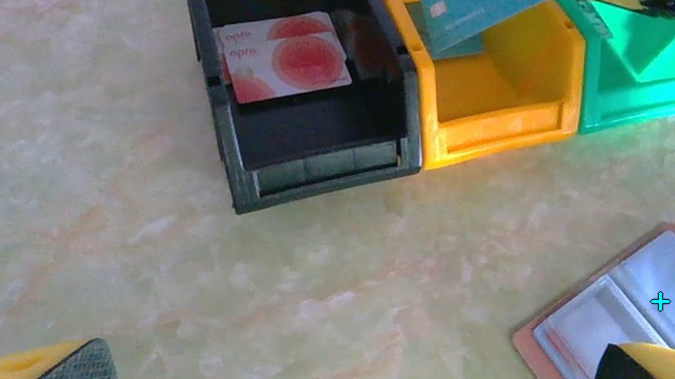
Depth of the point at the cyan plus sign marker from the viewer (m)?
I'd say 0.319 m.
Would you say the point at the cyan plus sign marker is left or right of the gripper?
My answer: right.
